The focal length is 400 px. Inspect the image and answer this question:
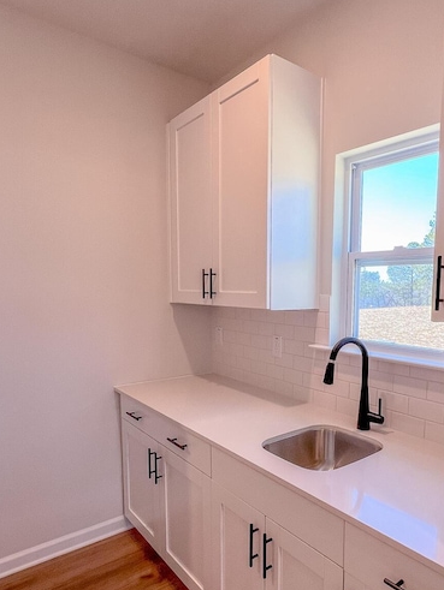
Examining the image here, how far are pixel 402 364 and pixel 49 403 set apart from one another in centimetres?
179

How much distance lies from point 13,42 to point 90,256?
3.33 ft

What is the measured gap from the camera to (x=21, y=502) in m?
2.15

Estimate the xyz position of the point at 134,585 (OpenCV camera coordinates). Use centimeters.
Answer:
(-42, 144, 194)

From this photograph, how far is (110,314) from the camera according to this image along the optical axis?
2.41 metres

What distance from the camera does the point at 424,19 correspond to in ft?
4.84

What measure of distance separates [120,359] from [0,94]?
1.41 meters

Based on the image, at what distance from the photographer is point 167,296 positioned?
261 cm

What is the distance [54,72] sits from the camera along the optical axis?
2253 millimetres

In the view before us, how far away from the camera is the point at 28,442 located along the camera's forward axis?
2.17 m

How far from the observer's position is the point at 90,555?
221 centimetres

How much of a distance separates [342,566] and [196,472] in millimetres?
778

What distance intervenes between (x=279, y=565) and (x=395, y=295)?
113cm

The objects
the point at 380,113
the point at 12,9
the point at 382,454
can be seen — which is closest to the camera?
the point at 382,454

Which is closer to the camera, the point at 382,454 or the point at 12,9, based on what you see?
the point at 382,454

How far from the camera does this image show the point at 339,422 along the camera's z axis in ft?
5.38

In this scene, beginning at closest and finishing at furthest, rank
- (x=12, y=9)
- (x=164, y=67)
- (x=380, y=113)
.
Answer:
(x=380, y=113), (x=12, y=9), (x=164, y=67)

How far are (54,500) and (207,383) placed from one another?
3.32 ft

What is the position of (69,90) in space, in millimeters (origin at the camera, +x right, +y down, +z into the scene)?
(-744, -1022, 2290)

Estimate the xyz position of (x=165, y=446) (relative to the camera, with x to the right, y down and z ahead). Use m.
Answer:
(-0.25, 0.72, 1.89)

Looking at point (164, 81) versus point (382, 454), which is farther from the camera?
point (164, 81)

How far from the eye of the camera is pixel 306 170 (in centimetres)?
186

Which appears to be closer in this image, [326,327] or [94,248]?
[326,327]
